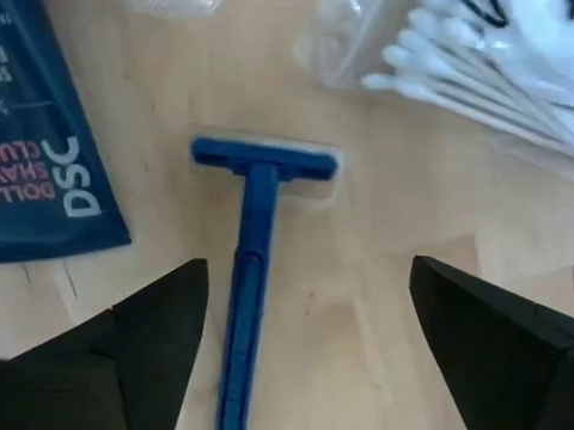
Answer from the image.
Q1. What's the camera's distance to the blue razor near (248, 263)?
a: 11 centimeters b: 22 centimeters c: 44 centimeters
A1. a

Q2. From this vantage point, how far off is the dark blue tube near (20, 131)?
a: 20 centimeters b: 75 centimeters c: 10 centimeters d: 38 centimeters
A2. c

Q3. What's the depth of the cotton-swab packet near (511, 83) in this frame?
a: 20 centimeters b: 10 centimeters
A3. b

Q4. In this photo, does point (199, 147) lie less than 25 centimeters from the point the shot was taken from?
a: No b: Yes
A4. b

